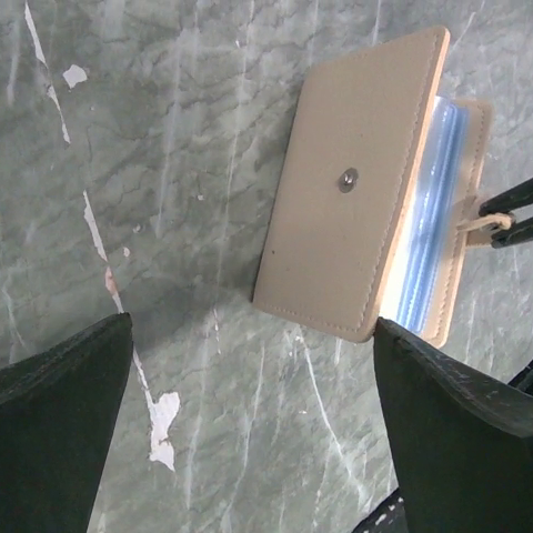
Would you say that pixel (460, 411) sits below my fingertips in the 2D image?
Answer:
Yes.
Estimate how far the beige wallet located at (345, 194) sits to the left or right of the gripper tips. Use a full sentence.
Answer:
The lateral offset of the beige wallet located at (345, 194) from the gripper fingertips is 3.3 cm to the right.
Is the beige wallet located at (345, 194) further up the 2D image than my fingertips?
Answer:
Yes.
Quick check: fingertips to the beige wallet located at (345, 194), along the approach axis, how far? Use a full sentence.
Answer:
In the pointing direction, the distance still to close between the jaws and the beige wallet located at (345, 194) is 5.0 cm.
